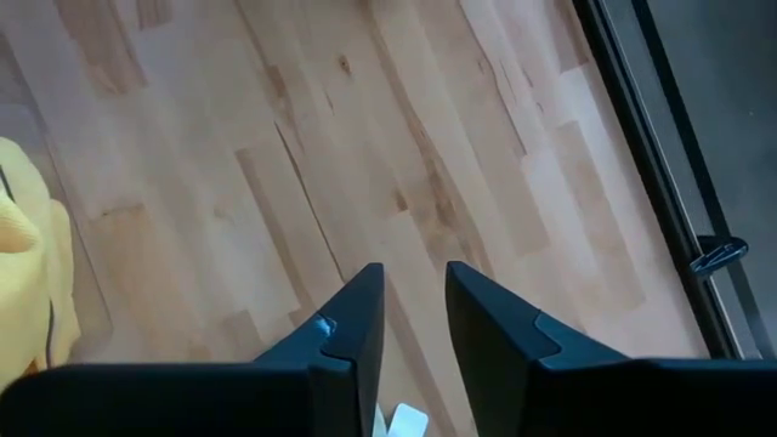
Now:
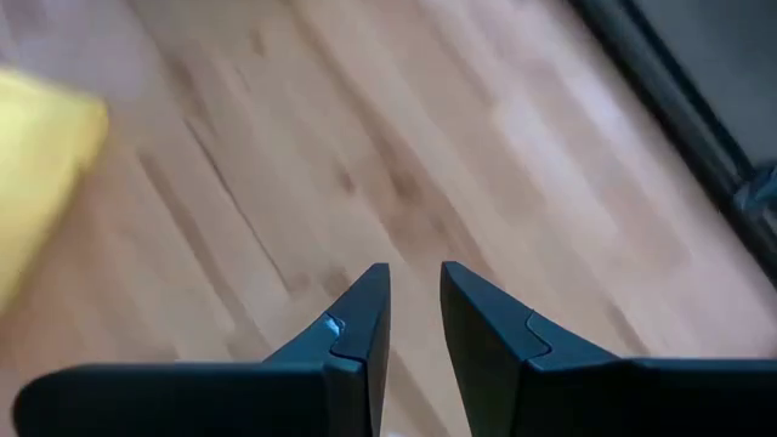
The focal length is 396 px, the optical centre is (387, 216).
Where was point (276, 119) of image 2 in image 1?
[351, 138]
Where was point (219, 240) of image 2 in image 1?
[293, 233]
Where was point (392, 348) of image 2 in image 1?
[414, 337]
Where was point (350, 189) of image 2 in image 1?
[401, 207]
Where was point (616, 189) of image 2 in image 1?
[604, 240]
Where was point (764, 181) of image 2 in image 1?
[717, 252]
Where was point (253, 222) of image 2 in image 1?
[321, 222]
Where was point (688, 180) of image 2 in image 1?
[661, 240]
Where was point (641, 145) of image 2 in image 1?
[632, 206]
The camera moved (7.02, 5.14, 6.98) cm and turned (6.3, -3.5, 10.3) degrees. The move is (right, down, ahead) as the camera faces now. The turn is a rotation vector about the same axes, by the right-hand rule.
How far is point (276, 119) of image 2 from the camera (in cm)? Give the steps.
In image 1: (351, 138)
Lens distortion: small
With the camera's turn undone = (351, 138) rotated by (-6.3, 3.5, -10.3) degrees = (366, 188)
Shift in x = 366 − 276 = 90 px
Pixels from centre = 366 − 387 = -21 px
Depth = (focal length × move right − pixels from centre × move ahead) ÷ shift = (396 × 7.02 − (-21) × 6.98) ÷ 90 = (2779.92 − (-146.58)) ÷ 90 = 2926.5 ÷ 90 = 32.5 cm
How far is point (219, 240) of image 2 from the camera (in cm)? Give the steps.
In image 1: (293, 233)
Lens distortion: small
With the camera's turn undone = (293, 233) rotated by (-6.3, 3.5, -10.3) degrees = (326, 291)
Shift in x = 326 − 219 = 107 px
Pixels from centre = 326 − 387 = -61 px
Depth = (focal length × move right − pixels from centre × move ahead) ÷ shift = (396 × 7.02 − (-61) × 6.98) ÷ 107 = (2779.92 − (-425.78)) ÷ 107 = 3205.7 ÷ 107 = 30.0 cm
